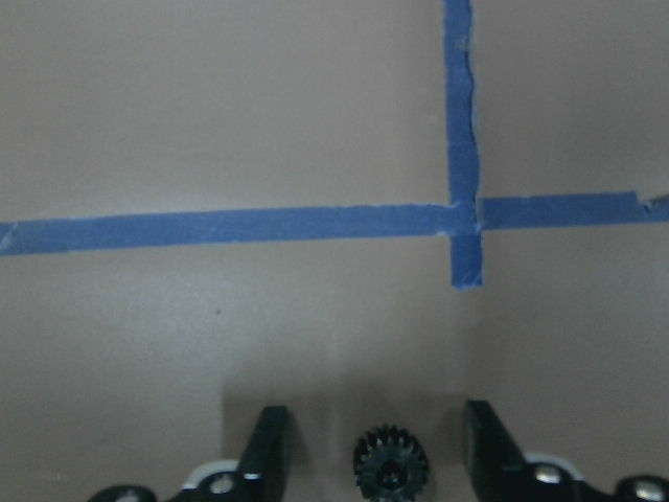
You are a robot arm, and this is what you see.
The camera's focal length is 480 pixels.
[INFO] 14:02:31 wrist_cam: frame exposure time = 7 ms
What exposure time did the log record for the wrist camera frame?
7 ms

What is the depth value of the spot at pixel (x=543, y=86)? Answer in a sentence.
The camera sees the spot at pixel (x=543, y=86) at a depth of 6 inches.

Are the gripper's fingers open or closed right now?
Open

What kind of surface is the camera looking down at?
It is a plain, flat, grayish-brown surface with strips of blue tape stuck on it.

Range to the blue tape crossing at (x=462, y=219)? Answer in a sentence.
The z-distance from the camera to the blue tape crossing at (x=462, y=219) is 6 inches.

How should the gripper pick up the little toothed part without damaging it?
Close the fingers gently around its sides and avoid squeezing hard on the teeth.

